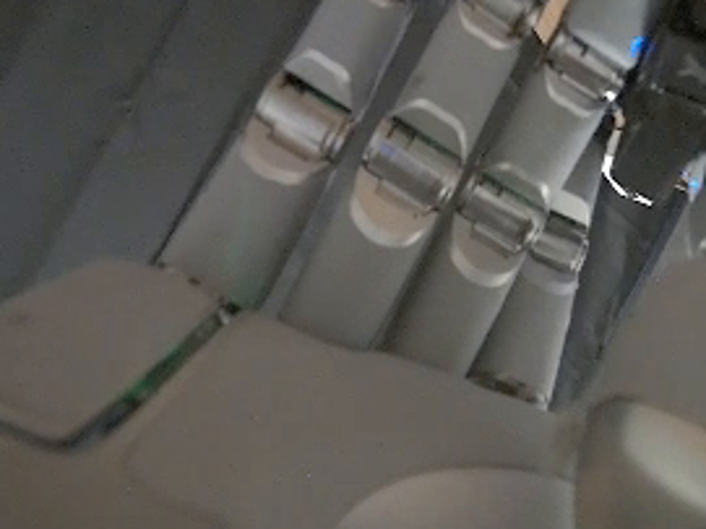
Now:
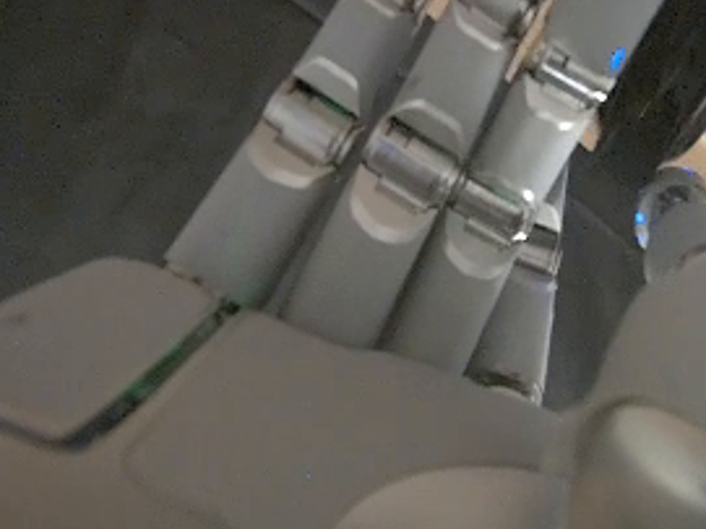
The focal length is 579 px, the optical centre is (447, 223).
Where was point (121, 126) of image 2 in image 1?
out of view
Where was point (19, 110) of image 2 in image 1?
out of view
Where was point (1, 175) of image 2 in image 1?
out of view
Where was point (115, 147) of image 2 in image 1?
out of view
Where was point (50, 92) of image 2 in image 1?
out of view
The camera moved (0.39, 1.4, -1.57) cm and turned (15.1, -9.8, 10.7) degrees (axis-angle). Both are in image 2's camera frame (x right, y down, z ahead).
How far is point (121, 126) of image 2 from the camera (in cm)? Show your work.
In image 1: out of view, so can't triangulate
Estimated depth ≈ 52.9 cm
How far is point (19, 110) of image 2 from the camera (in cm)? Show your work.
In image 1: out of view, so can't triangulate
Estimated depth ≈ 49.5 cm
